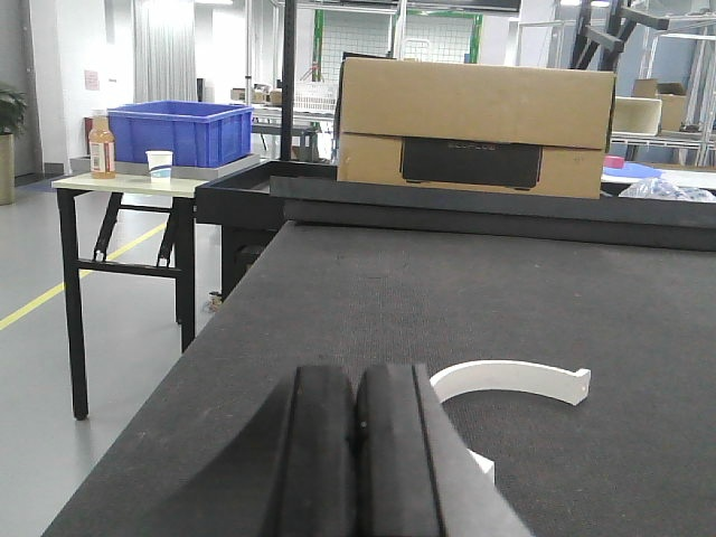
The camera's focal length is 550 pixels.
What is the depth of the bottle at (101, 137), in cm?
148.0
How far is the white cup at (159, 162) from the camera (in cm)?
147.3
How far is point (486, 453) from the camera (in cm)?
37.9
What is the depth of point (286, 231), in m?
0.947
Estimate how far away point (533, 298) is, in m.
0.679
